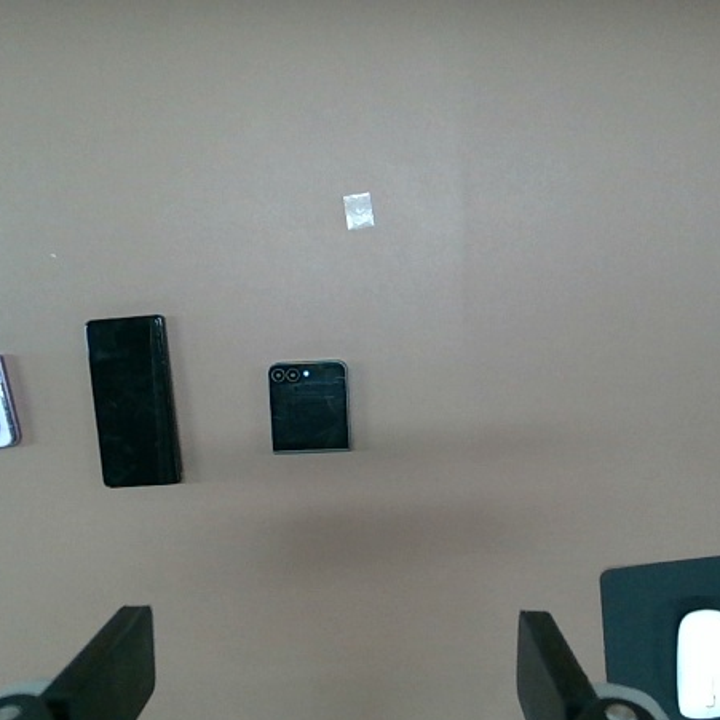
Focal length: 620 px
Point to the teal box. I can't tell, because I don't see any teal box.
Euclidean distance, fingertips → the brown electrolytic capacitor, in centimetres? No brown electrolytic capacitor in view, so I can't say.
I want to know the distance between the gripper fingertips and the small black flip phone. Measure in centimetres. About 41.5 centimetres.
